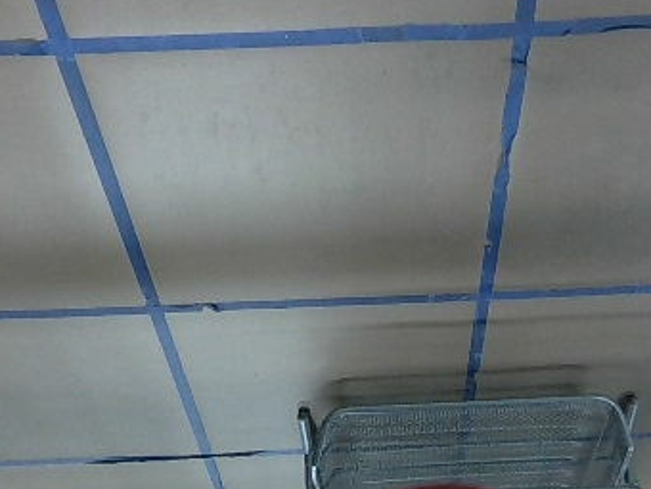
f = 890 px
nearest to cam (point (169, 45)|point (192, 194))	point (169, 45)
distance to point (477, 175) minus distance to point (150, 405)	-8.6 inches
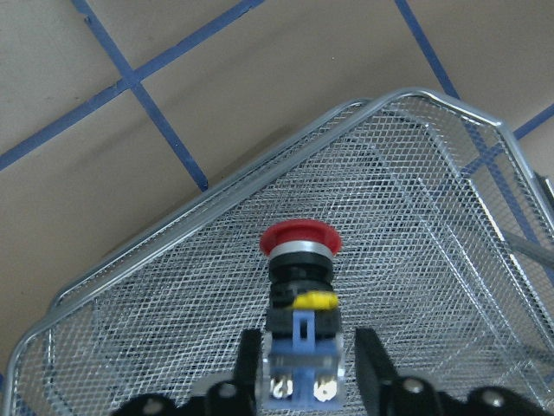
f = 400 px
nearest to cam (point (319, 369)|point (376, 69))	point (319, 369)
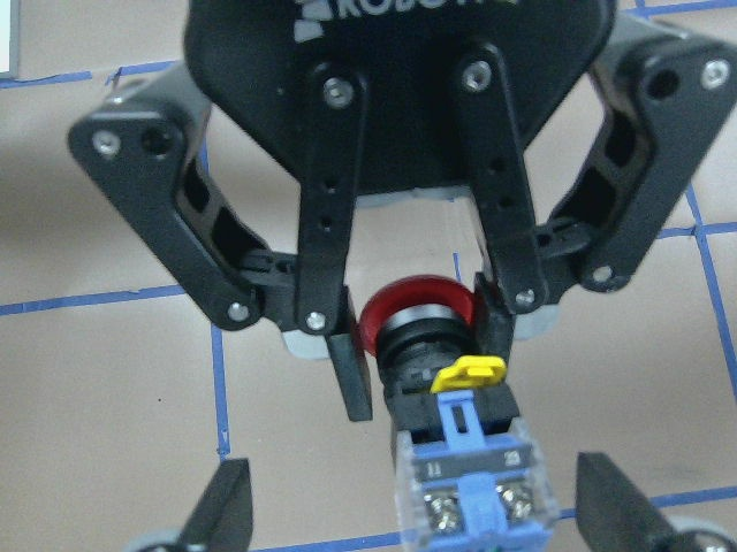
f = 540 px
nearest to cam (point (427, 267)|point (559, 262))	point (559, 262)
